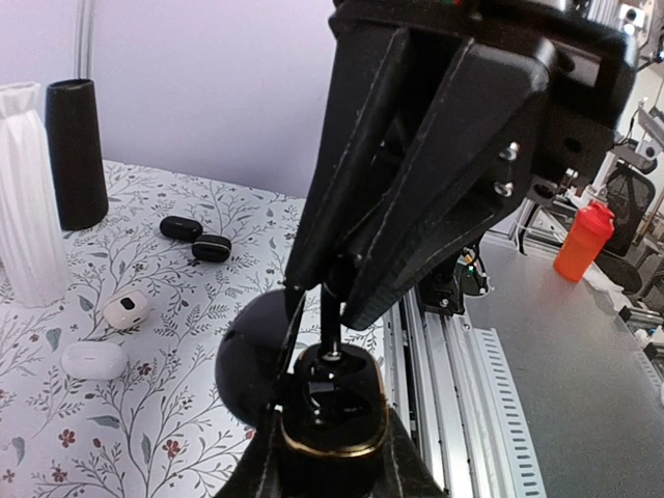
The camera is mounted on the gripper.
How far is the black cylinder @ x=76, y=155 away from the white ribbed vase @ x=26, y=198? (in inches)
Answer:
6.5
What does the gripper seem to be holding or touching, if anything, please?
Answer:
A shiny black object with a gold band
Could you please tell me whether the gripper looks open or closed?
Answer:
Nearly closed
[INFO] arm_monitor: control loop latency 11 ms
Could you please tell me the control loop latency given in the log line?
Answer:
11 ms
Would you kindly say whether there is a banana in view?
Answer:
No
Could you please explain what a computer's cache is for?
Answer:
A cache keeps frequently used data close at hand so that it can be accessed more quickly.
